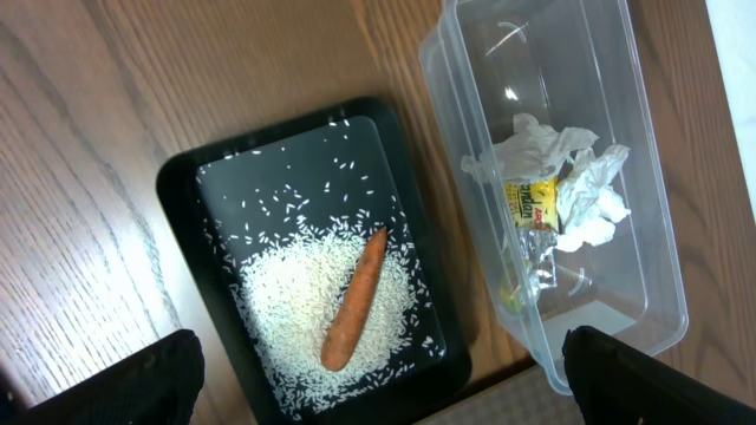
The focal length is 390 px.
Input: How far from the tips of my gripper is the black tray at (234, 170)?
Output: About 0.264 m.
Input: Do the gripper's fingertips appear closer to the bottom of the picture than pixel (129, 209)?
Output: Yes.
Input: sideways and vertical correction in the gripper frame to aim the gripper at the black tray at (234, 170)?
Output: 0.122 m to the left, then 0.037 m down.
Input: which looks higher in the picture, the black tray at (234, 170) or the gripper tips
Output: The black tray at (234, 170).
